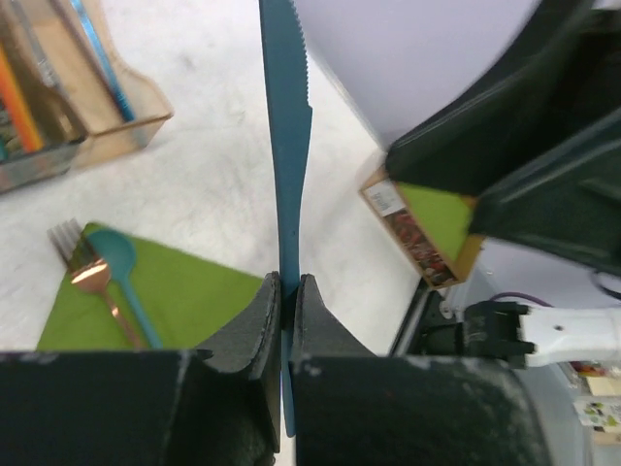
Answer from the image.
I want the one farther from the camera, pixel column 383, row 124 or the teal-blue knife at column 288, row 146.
pixel column 383, row 124
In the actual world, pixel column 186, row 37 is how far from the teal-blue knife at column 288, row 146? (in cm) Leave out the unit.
45.5
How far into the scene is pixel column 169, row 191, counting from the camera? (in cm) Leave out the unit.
39.0
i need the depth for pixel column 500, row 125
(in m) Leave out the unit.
0.154
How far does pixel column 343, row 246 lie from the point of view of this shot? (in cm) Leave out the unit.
52.8
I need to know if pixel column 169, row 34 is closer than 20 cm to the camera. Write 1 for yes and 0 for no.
0
